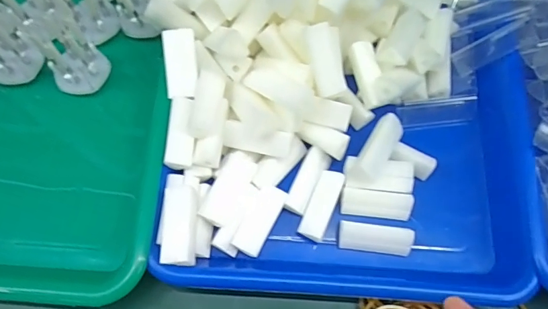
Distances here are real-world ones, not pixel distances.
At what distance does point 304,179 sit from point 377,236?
0.06 metres

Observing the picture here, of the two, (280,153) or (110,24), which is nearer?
(280,153)

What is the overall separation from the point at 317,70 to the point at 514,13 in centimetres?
15.5

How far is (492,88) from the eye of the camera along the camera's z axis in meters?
0.32

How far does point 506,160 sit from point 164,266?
235 mm

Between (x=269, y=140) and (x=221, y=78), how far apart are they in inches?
2.10

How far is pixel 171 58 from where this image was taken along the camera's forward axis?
11.19 inches

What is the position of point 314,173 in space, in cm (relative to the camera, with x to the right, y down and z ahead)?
(2.7, 1.3, 28.9)

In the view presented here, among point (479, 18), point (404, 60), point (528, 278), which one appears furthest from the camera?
point (479, 18)

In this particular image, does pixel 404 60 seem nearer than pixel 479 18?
Yes

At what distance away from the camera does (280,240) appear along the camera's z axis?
28.5cm

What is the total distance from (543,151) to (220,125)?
0.689ft

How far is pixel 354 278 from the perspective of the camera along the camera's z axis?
28.3 cm

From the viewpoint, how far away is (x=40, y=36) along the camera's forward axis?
0.32 m

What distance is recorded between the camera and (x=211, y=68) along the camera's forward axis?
28.8 centimetres

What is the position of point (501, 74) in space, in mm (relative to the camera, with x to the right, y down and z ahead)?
(164, -57, 310)

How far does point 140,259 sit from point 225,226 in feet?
0.18

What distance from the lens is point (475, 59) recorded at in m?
0.32

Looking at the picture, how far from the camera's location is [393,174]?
0.28 metres

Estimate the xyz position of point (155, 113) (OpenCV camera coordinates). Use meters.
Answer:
(-0.079, -0.027, 0.285)

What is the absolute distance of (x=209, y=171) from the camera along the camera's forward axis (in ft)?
0.94

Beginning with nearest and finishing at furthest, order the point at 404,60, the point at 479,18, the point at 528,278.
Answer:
the point at 528,278
the point at 404,60
the point at 479,18
